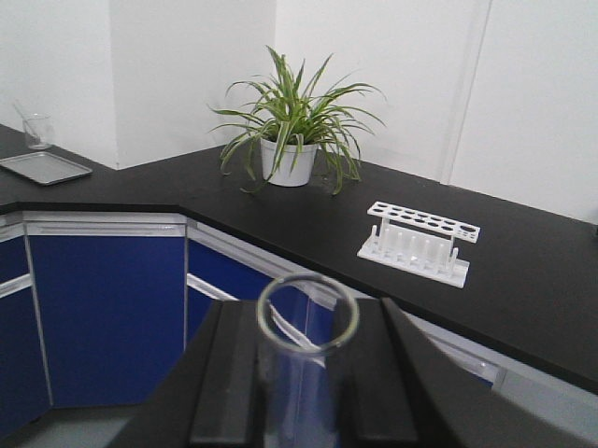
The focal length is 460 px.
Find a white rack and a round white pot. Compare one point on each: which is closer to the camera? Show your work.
White rack: pixel (412, 251), depth ≈ 96.5 cm
Round white pot: pixel (297, 176), depth ≈ 130.1 cm
Comparison: 96.5 < 130.1
Closer to the camera: white rack
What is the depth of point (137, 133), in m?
1.319
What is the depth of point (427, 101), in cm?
143.8
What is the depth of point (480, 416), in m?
0.070
